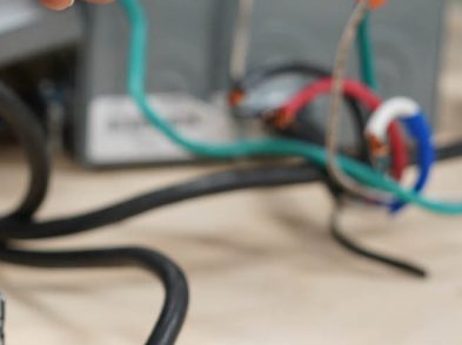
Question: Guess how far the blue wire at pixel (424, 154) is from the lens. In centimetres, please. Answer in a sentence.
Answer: Looking through the camera, the blue wire at pixel (424, 154) is about 72.9 centimetres away.

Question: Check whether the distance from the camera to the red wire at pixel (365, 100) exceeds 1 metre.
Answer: No.

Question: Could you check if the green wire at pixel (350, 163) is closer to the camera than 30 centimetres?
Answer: No.

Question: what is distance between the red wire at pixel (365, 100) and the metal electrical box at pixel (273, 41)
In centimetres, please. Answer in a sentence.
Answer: distance from the red wire at pixel (365, 100) to the metal electrical box at pixel (273, 41) is roughly 7.0 centimetres

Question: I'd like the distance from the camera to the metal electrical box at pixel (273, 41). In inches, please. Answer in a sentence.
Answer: In camera coordinates, the metal electrical box at pixel (273, 41) has a depth of 31.7 inches.

